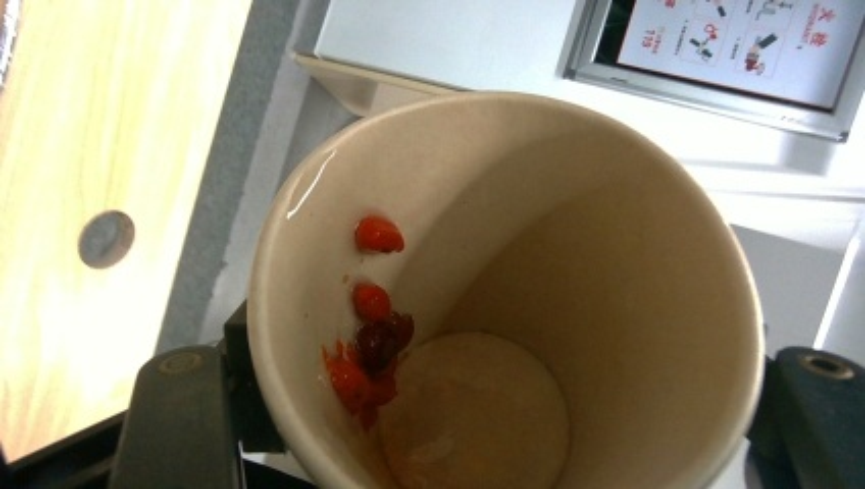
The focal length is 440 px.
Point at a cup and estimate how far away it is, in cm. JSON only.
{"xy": [570, 253], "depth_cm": 11.4}
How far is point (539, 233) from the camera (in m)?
0.12
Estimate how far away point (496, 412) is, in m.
0.14
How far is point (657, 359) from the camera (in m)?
0.09
